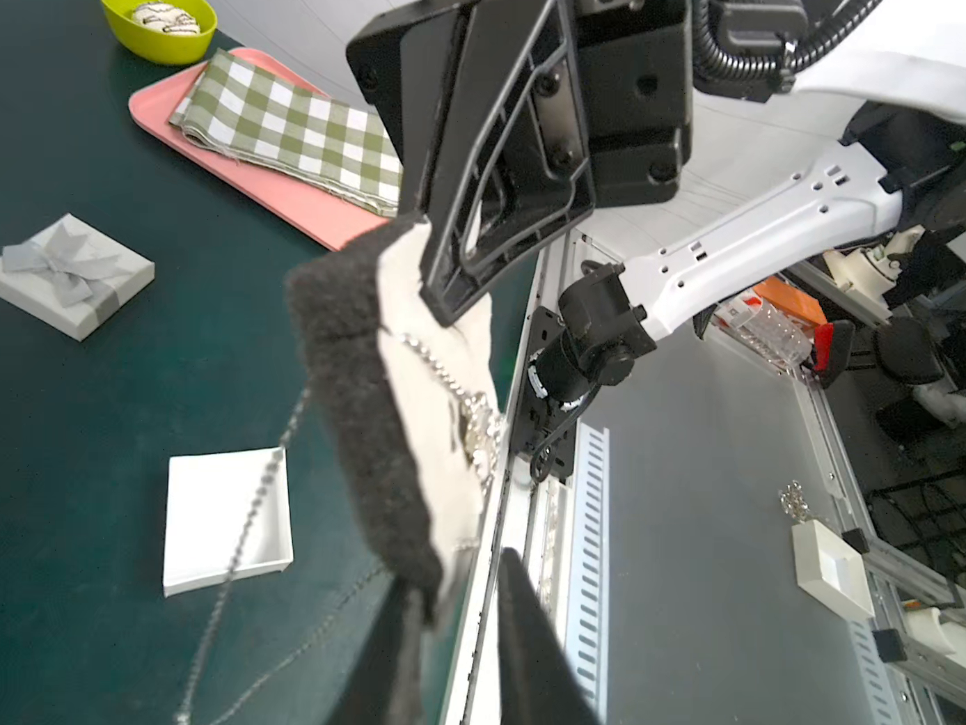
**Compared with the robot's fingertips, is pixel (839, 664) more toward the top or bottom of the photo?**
bottom

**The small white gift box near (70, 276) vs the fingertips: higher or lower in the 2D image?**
higher

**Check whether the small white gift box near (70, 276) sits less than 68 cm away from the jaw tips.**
yes

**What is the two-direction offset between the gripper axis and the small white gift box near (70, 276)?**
left: 28.3 cm, down: 4.1 cm

